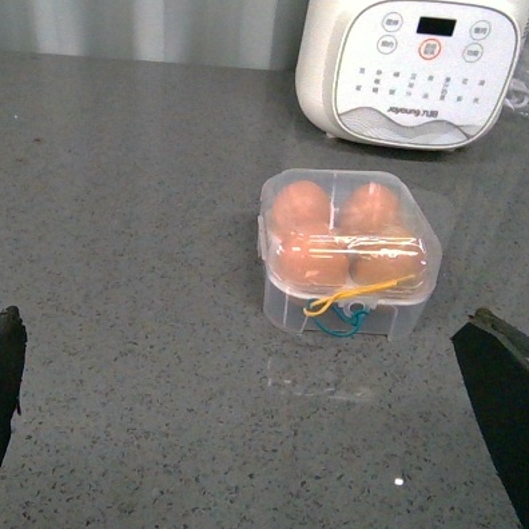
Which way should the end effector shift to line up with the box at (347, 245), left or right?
right
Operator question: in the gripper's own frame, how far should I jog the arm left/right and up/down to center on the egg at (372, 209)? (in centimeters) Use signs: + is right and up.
10.7, -9.8
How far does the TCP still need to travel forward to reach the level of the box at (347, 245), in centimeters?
17.4
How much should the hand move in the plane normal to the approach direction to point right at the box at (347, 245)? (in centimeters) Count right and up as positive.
7.9, -9.5
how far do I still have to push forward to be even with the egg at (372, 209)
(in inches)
8.7
